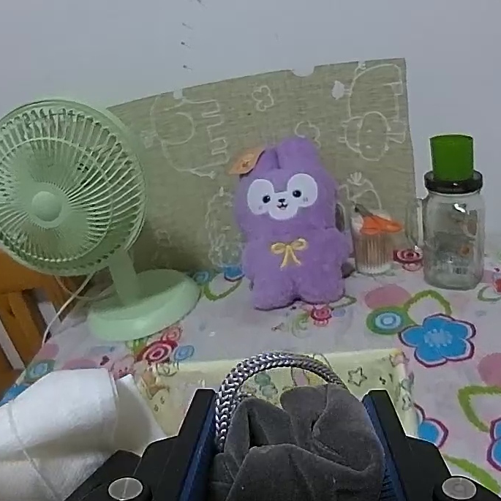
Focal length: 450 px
<question>check: width of the purple plush toy < 90 millimeters? Reply YES or NO.</question>
<answer>NO</answer>
<question>I'd like the distance from the camera to the purple plush toy.</question>
<answer>545 millimeters</answer>
<question>If I'm looking through this camera, how far away is the green lid?</question>
<answer>470 millimeters</answer>
